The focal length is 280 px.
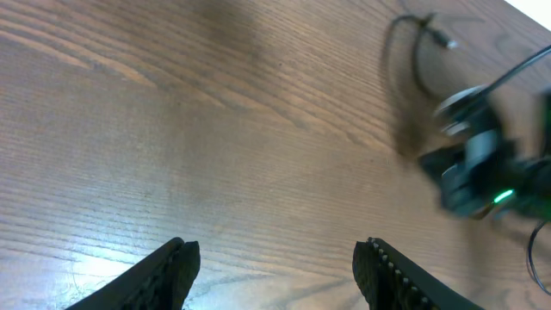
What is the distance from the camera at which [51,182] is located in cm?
25.4

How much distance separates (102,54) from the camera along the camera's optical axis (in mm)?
273

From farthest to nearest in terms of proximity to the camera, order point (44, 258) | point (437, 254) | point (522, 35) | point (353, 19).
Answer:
point (522, 35) → point (437, 254) → point (353, 19) → point (44, 258)

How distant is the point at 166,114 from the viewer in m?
0.294

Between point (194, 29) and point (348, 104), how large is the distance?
8.43 inches

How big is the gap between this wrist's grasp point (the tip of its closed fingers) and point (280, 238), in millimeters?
250

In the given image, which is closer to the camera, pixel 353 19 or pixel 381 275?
pixel 381 275

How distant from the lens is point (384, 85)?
1.337 feet

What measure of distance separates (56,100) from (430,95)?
1.598 ft

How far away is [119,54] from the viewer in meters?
0.279

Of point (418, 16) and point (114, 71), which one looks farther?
point (418, 16)

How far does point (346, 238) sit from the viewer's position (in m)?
0.372

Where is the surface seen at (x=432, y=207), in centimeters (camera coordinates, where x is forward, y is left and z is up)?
(43.4, -24.2, -8.2)

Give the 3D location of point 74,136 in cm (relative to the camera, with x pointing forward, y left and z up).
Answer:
(26.2, 19.2, 1.8)

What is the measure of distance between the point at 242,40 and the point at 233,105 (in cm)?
7.8

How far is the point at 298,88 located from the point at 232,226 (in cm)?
18.6

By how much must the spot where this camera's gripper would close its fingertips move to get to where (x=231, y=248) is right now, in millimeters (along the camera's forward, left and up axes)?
(218, 51, -71)

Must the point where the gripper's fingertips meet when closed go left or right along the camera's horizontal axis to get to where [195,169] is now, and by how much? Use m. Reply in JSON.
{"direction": "left", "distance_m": 0.088}

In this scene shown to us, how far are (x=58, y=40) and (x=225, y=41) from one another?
159mm

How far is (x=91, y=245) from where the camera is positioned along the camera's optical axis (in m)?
0.264

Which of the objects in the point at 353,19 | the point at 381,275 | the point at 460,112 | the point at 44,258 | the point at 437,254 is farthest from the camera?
the point at 437,254

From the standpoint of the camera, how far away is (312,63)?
1.190 feet

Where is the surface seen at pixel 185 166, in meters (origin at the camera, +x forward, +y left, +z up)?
(0.299, 0.098, -0.012)

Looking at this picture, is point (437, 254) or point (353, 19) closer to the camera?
point (353, 19)

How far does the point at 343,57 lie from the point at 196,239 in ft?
0.979

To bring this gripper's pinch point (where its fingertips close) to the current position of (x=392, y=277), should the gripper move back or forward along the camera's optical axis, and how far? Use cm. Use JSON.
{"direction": "back", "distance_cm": 1.9}

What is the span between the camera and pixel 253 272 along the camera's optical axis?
322mm
